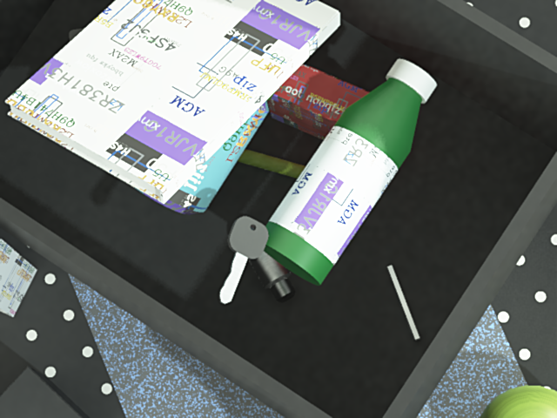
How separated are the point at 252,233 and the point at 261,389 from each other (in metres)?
0.10

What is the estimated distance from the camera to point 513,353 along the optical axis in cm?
124.2

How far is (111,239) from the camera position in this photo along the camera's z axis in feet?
4.18

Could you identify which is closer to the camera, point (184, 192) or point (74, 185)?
point (184, 192)

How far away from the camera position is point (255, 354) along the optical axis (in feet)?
4.10

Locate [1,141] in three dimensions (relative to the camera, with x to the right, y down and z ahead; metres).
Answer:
(-0.193, -0.047, 1.292)

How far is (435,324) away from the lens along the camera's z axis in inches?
49.04

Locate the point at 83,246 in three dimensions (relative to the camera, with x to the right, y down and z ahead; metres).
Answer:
(-0.133, 0.026, 1.273)

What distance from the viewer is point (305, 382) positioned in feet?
4.08

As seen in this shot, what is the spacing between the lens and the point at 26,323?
1269 mm

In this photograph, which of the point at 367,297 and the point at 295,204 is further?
the point at 367,297

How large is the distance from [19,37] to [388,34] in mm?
256

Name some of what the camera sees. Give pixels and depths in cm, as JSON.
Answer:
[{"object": "key", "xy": [244, 250], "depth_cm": 113.8}]

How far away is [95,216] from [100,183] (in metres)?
0.02

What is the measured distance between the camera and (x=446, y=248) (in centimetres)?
125.6

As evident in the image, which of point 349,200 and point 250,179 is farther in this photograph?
point 250,179

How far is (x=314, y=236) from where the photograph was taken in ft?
3.75

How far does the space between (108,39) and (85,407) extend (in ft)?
0.86
